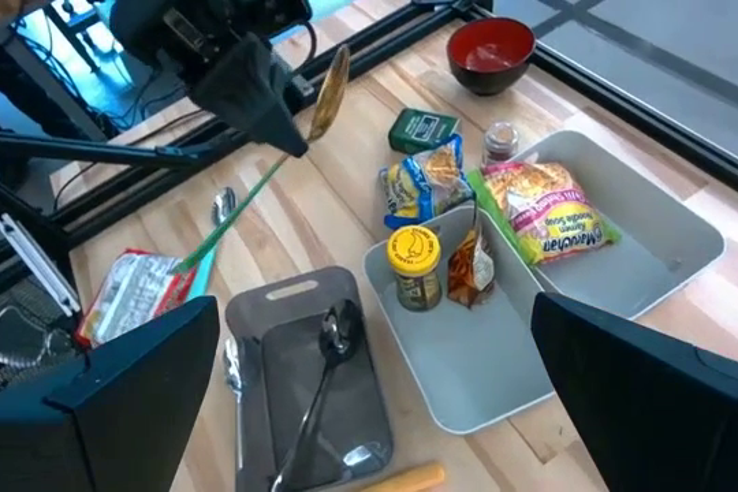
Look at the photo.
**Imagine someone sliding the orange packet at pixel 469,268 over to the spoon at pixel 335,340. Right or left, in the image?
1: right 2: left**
2

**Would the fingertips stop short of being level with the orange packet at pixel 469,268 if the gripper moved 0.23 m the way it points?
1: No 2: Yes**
2

